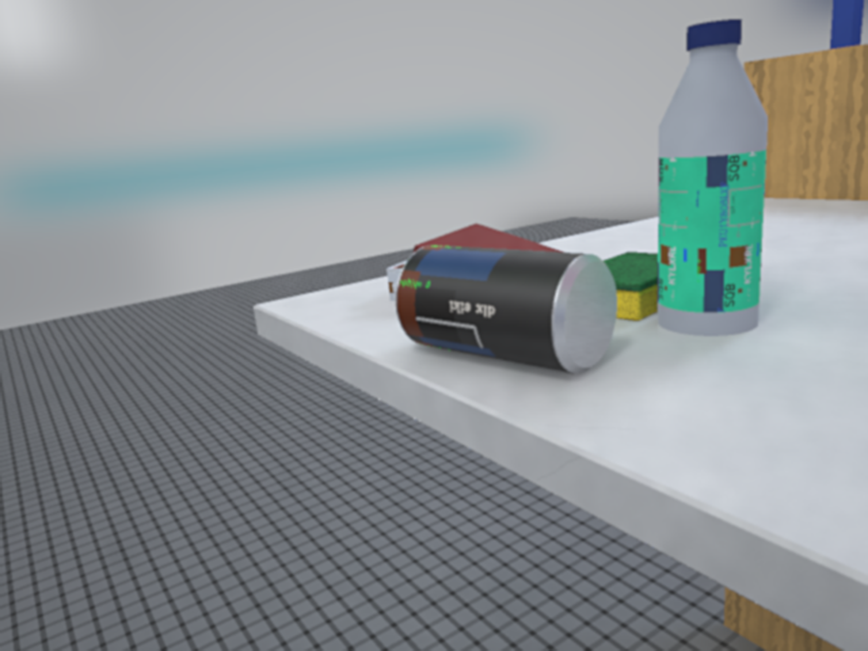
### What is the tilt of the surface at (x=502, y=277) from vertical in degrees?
45

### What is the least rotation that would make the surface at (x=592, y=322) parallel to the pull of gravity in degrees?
0

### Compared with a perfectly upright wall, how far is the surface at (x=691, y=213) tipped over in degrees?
0

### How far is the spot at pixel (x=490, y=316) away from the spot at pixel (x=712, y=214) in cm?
15

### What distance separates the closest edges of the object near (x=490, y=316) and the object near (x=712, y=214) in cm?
6

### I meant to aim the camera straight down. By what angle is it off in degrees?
74

